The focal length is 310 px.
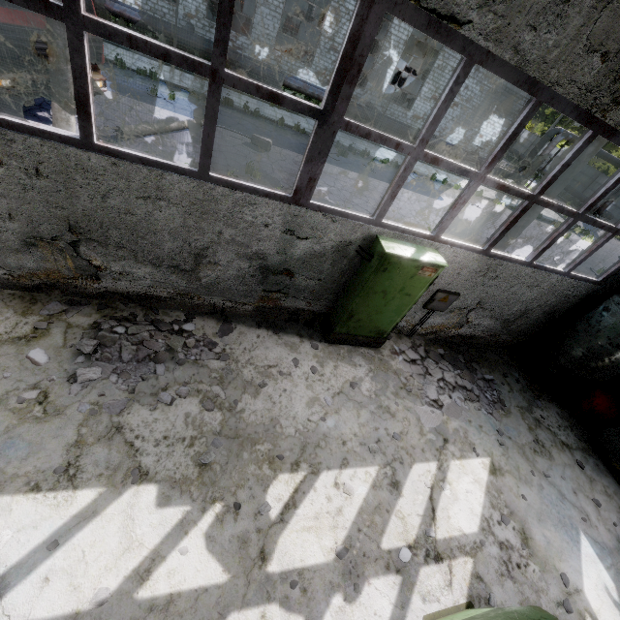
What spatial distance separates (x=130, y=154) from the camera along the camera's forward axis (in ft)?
12.6

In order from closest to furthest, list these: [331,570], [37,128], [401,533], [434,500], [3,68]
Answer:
[37,128]
[331,570]
[401,533]
[434,500]
[3,68]

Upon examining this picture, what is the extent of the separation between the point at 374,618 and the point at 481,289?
6.14 metres

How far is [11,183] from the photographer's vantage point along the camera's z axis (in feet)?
12.5

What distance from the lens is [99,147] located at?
3730mm

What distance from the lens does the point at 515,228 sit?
13.3 meters

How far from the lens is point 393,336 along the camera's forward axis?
25.0 ft

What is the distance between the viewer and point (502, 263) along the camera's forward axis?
6.45 m

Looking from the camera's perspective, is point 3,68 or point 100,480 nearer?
point 100,480

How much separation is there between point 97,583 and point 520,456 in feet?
24.1

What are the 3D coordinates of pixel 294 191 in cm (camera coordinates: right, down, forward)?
(-23, -174, 455)

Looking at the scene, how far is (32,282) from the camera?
4.90 m

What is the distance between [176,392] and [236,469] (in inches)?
57.7

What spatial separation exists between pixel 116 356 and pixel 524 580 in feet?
23.4

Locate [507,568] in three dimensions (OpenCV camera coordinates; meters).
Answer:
(3.05, 3.99, 4.79)

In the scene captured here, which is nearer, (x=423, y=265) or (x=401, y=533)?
(x=401, y=533)

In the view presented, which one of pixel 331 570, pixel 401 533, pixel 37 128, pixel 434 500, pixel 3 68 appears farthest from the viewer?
pixel 3 68

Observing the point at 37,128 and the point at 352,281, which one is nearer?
the point at 37,128

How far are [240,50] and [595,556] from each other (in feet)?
95.0

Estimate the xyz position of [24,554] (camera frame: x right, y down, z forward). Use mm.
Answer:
(-2883, 2472, 3133)

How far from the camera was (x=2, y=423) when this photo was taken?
377 centimetres

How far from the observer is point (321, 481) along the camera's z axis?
466 centimetres

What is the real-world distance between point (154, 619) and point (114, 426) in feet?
7.06
